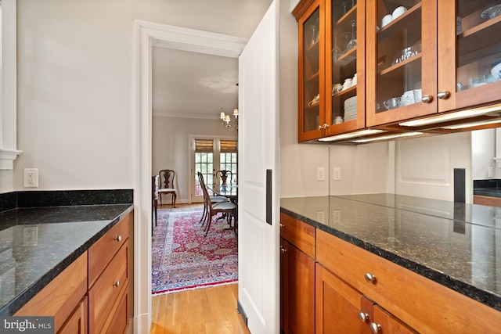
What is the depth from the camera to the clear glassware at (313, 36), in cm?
166.3
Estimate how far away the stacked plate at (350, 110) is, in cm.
133.9
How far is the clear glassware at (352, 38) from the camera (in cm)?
132.3
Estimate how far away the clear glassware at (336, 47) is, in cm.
144.1
